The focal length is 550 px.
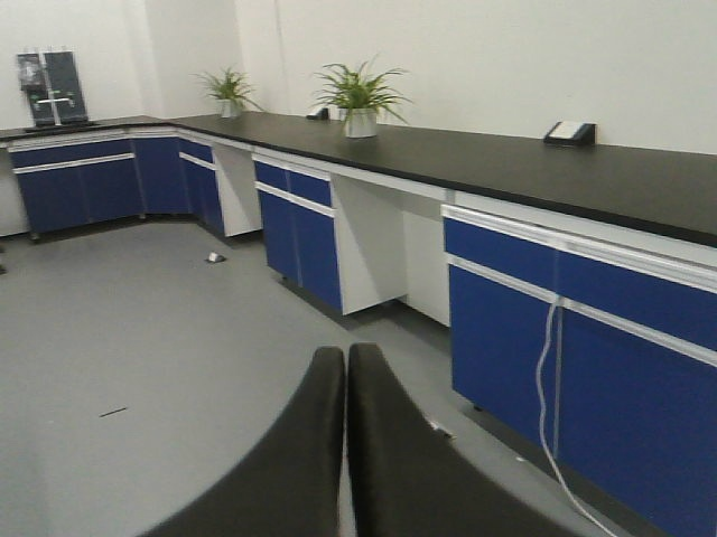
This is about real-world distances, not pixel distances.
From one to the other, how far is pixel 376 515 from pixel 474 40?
232.9cm

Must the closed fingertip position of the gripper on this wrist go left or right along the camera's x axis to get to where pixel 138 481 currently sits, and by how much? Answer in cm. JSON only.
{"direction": "left", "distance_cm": 57.3}

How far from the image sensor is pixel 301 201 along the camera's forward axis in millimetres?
2347

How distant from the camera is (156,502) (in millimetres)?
1450

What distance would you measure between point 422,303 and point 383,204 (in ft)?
1.549

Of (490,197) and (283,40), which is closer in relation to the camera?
(490,197)

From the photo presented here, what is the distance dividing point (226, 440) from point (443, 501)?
5.728 ft

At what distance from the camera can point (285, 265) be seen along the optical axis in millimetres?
2689

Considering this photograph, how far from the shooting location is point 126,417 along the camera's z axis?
1819 millimetres

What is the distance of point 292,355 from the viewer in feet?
6.994

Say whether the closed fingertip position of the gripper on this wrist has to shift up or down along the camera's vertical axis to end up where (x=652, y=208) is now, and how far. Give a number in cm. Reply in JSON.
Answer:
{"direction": "up", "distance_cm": 9.8}

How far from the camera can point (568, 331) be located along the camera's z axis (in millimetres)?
1259

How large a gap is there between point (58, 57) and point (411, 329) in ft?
11.709

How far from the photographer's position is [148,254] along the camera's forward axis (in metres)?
3.461

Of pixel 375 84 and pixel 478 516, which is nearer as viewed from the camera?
pixel 478 516

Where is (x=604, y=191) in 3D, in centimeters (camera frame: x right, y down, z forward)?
(57.2, -11.5, 123.8)

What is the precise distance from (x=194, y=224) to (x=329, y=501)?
416.7 centimetres

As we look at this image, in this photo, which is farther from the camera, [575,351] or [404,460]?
[575,351]

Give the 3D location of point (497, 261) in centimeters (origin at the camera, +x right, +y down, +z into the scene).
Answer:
(38.1, 4.5, 139.8)

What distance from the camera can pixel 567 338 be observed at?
1268 millimetres

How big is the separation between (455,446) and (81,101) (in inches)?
158.27

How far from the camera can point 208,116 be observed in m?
4.111

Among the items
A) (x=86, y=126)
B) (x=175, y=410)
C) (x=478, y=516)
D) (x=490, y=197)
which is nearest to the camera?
(x=478, y=516)

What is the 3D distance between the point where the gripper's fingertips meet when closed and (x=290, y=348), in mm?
2110

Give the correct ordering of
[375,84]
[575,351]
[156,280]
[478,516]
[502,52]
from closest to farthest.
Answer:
1. [478,516]
2. [575,351]
3. [502,52]
4. [375,84]
5. [156,280]

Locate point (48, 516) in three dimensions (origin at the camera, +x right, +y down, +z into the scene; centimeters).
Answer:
(-76.7, 70.4, 142.9)

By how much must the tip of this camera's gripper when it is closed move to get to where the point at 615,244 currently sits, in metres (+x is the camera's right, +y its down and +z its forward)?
(0.535, -0.028, 0.989)
